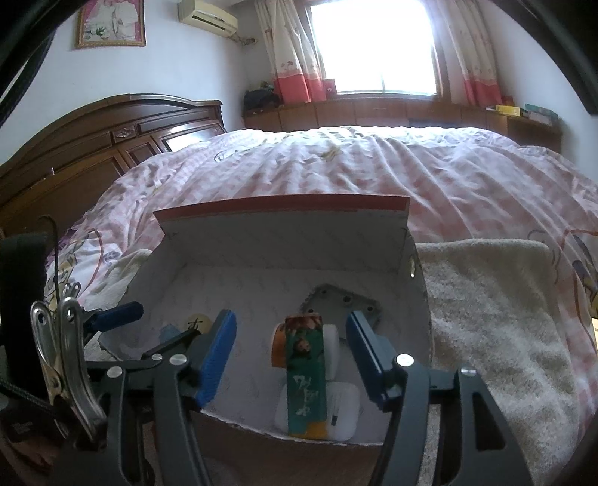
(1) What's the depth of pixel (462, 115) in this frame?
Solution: 141.6 cm.
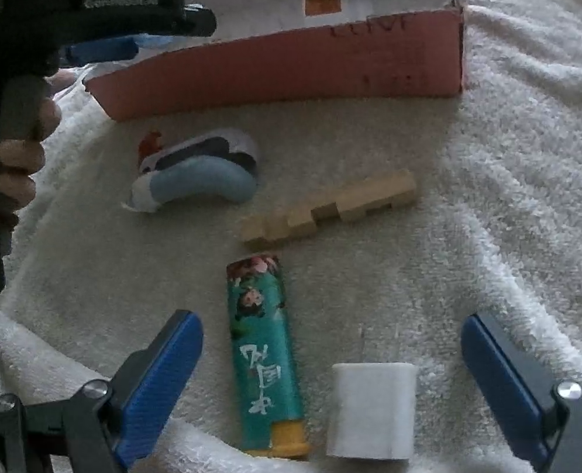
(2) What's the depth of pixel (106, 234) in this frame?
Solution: 20.2 cm.
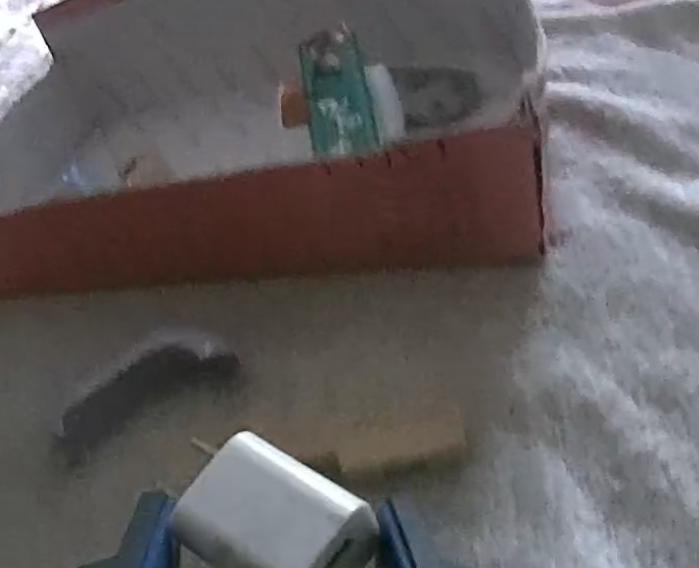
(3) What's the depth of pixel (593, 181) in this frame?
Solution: 22.3 cm.
